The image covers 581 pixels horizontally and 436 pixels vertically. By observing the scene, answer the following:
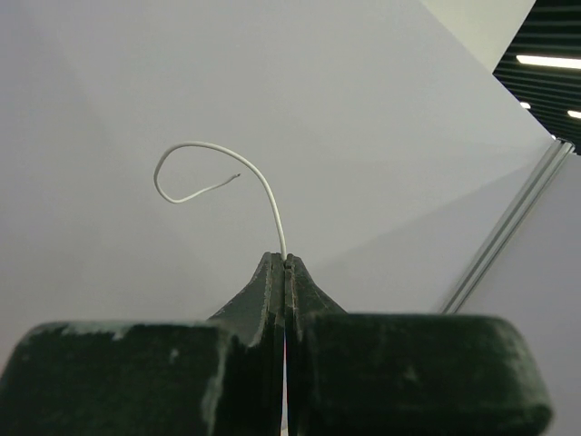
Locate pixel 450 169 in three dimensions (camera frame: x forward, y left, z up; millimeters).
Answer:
(684, -307, 97)

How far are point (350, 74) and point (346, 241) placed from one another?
281mm

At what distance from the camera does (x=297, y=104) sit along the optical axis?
0.491 m

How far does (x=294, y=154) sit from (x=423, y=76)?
0.247 meters

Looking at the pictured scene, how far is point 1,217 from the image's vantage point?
393mm

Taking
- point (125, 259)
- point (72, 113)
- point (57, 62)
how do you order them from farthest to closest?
1. point (125, 259)
2. point (72, 113)
3. point (57, 62)

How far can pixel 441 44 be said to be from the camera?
55.1 cm

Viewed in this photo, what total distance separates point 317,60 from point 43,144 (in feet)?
1.129

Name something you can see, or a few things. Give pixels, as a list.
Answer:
- white cable (270, 193)

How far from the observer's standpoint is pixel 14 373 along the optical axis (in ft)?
0.102

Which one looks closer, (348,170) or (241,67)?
(241,67)

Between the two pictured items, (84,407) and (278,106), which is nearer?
(84,407)

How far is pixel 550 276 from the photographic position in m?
0.742

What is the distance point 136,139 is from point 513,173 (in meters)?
0.763

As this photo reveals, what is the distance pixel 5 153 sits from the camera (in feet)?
1.217

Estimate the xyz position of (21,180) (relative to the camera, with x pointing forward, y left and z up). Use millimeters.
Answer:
(387, 297, 44)

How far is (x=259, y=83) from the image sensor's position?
17.92 inches

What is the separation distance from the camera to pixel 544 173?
0.787 metres
